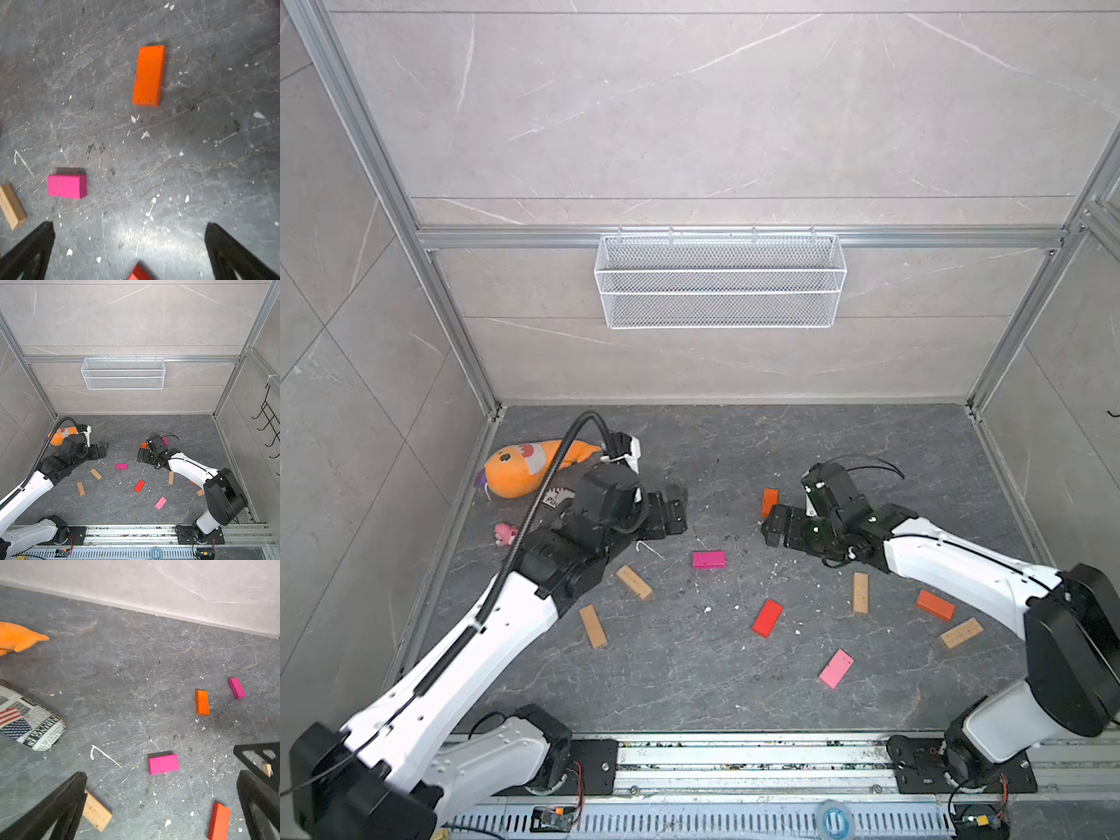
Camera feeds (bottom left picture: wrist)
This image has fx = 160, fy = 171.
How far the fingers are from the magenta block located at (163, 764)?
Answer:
23.2 cm
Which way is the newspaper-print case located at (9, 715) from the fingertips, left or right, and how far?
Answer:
24.7 cm to the left
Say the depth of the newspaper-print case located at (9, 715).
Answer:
25.3 cm
